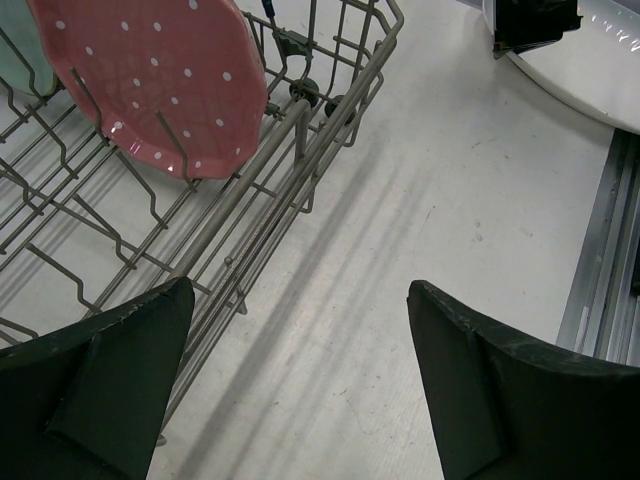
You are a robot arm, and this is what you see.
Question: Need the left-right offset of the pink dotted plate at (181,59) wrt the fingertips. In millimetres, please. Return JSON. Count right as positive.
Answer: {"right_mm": -94}

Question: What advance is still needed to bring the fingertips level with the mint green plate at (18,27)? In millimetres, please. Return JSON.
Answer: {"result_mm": 258}

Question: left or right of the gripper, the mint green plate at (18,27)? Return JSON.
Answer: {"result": "left"}

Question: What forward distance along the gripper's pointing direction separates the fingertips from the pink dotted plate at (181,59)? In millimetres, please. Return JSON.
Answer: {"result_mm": 209}

